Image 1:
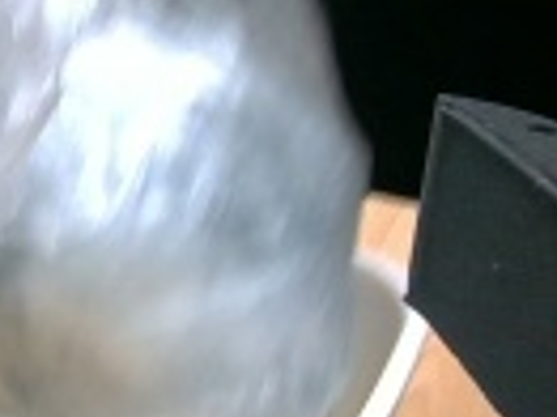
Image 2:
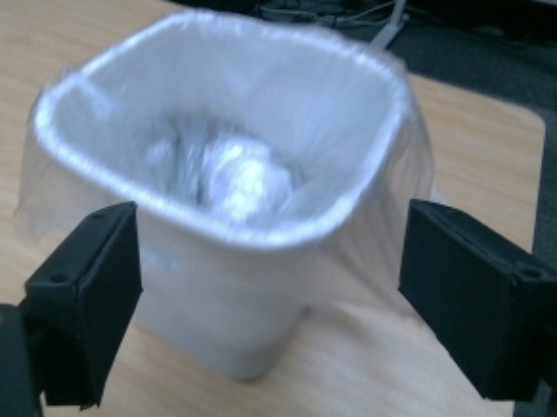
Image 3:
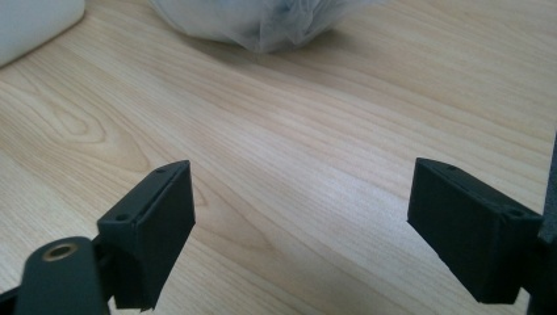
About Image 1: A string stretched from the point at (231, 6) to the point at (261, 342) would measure 3.5 inches.
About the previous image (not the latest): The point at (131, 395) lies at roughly 9.3 inches from the camera.
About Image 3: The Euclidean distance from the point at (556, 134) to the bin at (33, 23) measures 13.6 inches.
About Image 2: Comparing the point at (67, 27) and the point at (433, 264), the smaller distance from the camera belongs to the point at (433, 264).
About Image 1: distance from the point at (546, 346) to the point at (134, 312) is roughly 5.3 inches
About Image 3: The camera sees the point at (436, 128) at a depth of 6.6 inches.
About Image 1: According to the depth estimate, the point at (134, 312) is 8.5 inches from the camera.
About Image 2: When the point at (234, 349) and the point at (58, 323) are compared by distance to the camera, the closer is the point at (58, 323).
